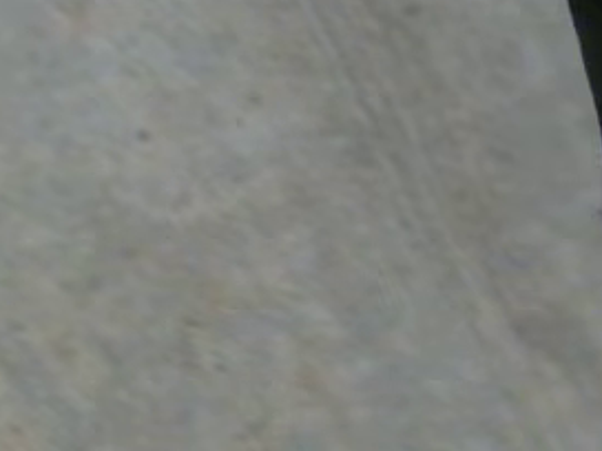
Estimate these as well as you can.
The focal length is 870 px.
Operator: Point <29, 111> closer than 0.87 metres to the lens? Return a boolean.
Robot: true
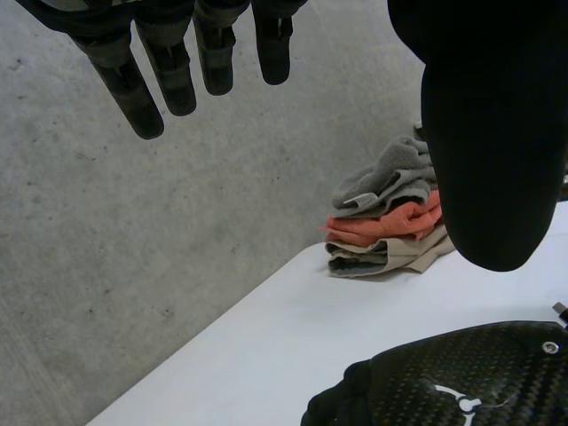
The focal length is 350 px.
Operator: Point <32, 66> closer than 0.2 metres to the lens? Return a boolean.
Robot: false
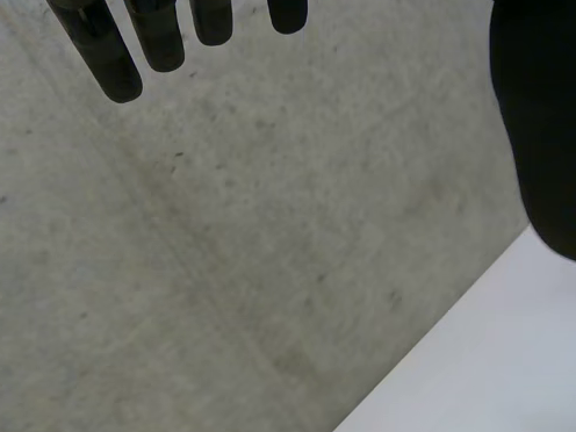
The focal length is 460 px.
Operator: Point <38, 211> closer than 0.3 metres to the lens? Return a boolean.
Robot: false
